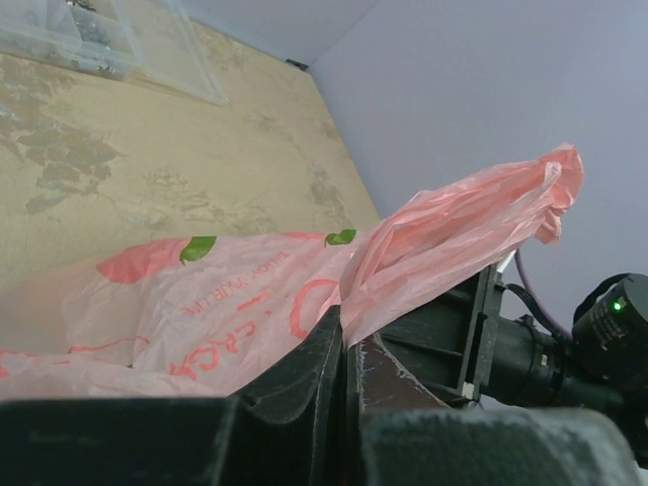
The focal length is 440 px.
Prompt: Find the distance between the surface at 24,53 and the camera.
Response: roughly 43.0 centimeters

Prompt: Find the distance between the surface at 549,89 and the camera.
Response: roughly 66.2 centimeters

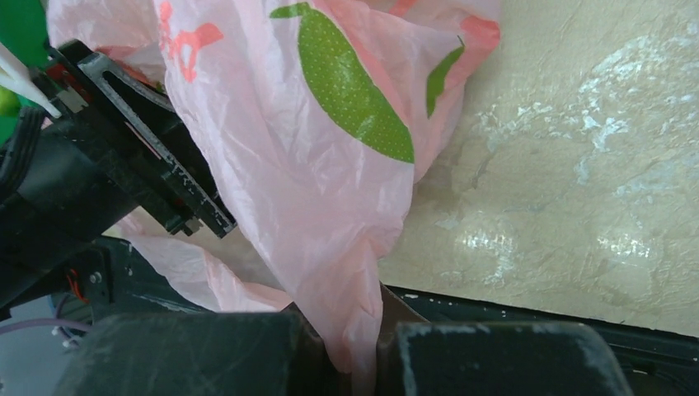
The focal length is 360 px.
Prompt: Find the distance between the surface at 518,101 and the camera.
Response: roughly 22.5 centimeters

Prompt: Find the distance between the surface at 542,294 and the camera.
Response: roughly 24.2 centimeters

